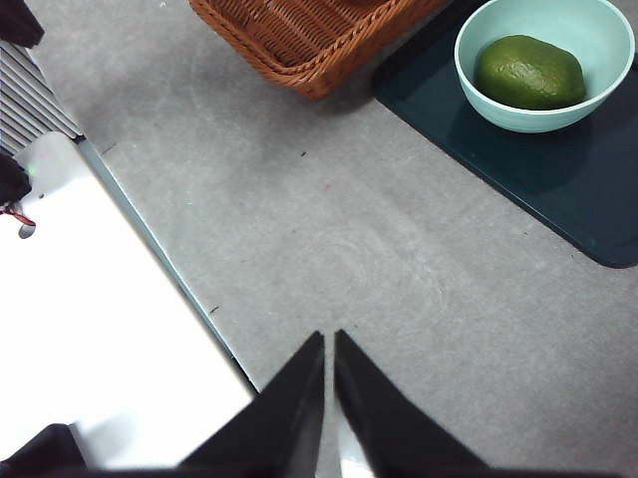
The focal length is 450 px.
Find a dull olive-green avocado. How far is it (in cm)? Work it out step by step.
Pixel: (528, 73)
Edge pixels: (477, 65), (583, 80)
Size in pixels = sqrt((583 - 477)^2 + (80 - 65)^2) = 107 px
Physical size: about 7.6 cm
Depth = focal length * physical size / size in pixels = 450 * 7.6 / 107 = 32.0 cm
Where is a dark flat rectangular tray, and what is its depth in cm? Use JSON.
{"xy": [558, 178], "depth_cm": 34.0}
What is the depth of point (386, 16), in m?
0.369
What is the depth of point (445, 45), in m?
0.415
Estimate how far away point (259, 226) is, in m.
0.387
